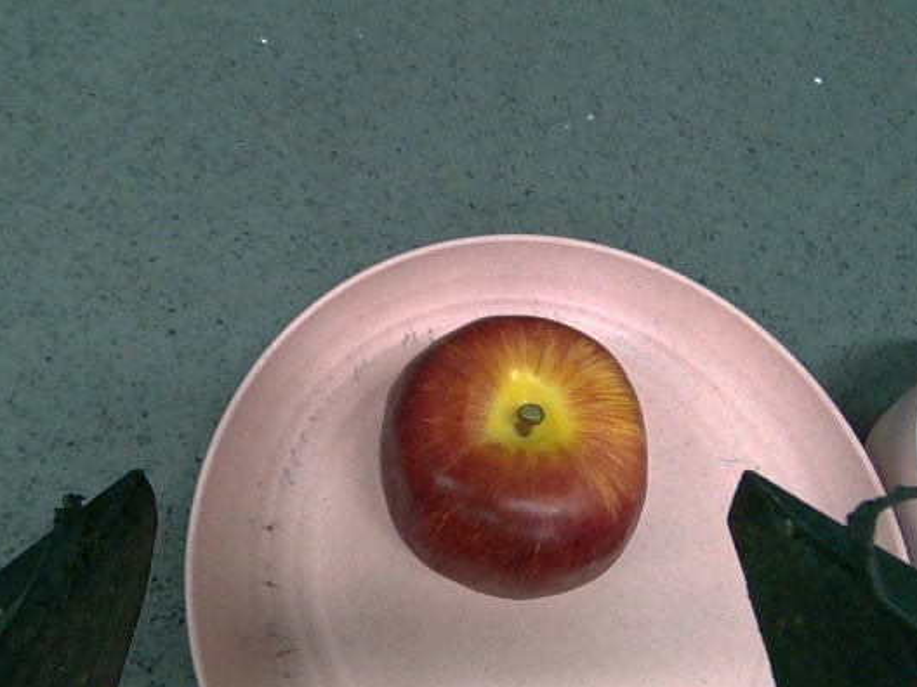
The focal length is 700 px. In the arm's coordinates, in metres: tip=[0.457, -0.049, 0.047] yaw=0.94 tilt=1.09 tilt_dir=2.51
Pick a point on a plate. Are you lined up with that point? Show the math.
Plate: at (348, 661)
Spot straight below the gripper: (390, 659)
Offset right in the image ~ -0.013 m
Offset up in the image ~ -0.001 m
Image right, in the arm's axes = (cos(yaw), sin(yaw)) = (cos(0.94), sin(0.94)) = (0.590, 0.808)
Image up, in the arm's axes = (-sin(yaw), cos(yaw)) = (-0.808, 0.590)
Move = offset right * image right + offset up * image up = -0.013 * (0.590, 0.808) + (-0.001) * (-0.808, 0.590) = (-0.007, -0.011) m
New position = tip + move = (0.457, -0.049) + (-0.007, -0.011) = (0.450, -0.060) m
Length of the move = sqrt((-0.007)**2 + (-0.011)**2) = 0.013 m
Lined up (within 0.02 m)? 0.013 < 0.02, so yes
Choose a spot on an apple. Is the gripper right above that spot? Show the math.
Apple: at (514, 438)
Spot straight below the gripper: (390, 659)
Offset right in the image ~ 0.027 m
Offset up in the image ~ 0.041 m
Image right, in the arm's axes = (cos(yaw), sin(yaw)) = (cos(0.94), sin(0.94)) = (0.590, 0.808)
Image up, in the arm's axes = (-sin(yaw), cos(yaw)) = (-0.808, 0.590)
Move = offset right * image right + offset up * image up = 0.027 * (0.590, 0.808) + 0.041 * (-0.808, 0.590) = (-0.017, 0.046) m
New position = tip + move = (0.457, -0.049) + (-0.017, 0.046) = (0.440, -0.003) m
Length of the move = sqrt((-0.017)**2 + 0.046**2) = 0.049 m
Lined up (within 0.02 m)? 0.049 >= 0.02, so no
